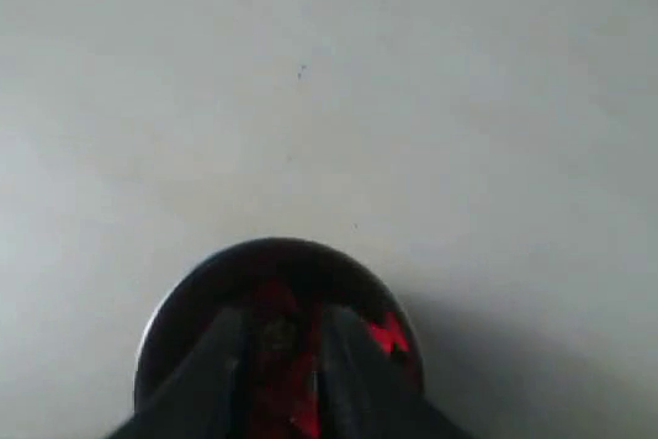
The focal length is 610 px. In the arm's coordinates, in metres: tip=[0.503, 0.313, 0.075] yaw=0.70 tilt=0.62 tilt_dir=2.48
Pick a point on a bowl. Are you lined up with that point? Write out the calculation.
Bowl: at (314, 269)
Where the gripper would land, going straight down: (322, 345)
Offset right in the image ≈ 0.002 m
Offset up in the image ≈ 0.019 m
Image right, in the arm's axes = (cos(yaw), sin(yaw)) = (cos(0.70), sin(0.70)) = (0.765, 0.644)
Image up, in the arm's axes = (-sin(yaw), cos(yaw)) = (-0.644, 0.765)
Move = offset right · image right + offset up · image up = 0.002 · (0.765, 0.644) + 0.019 · (-0.644, 0.765) = (-0.011, 0.016) m
Goal = tip + move = (0.503, 0.313) + (-0.011, 0.016) = (0.492, 0.329) m
Length of the move = √((-0.011)² + 0.016²) = 0.019 m
Lined up (within 0.02 m)? 0.019 < 0.02, so yes
